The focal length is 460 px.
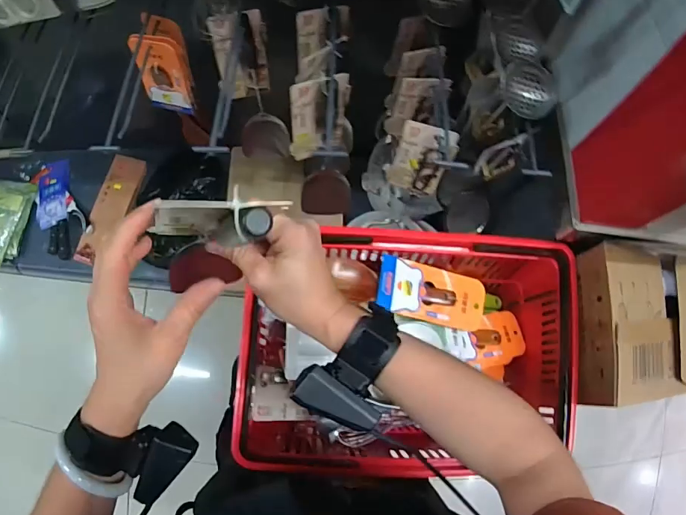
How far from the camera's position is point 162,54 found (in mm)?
565

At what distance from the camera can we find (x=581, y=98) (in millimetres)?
535

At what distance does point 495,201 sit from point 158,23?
2.043 feet

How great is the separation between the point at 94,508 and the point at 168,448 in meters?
0.082

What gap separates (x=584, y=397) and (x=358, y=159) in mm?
744

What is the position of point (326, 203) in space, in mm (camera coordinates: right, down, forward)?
(-30, -99, 843)

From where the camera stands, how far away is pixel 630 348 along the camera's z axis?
510mm

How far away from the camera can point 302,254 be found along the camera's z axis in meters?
0.337

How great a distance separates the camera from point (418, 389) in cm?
32.6

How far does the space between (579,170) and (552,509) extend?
441 millimetres

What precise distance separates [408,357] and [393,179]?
0.356 meters

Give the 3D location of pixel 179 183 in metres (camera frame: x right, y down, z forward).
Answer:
(-0.418, -0.192, 1.122)

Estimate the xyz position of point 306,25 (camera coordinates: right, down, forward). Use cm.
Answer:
(-4.1, -32.4, 58.7)

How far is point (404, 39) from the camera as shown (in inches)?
24.06

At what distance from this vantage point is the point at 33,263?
107.2 centimetres

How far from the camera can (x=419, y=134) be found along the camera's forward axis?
536 mm

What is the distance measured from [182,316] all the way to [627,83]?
1.740 feet

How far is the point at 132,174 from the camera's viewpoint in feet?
3.744
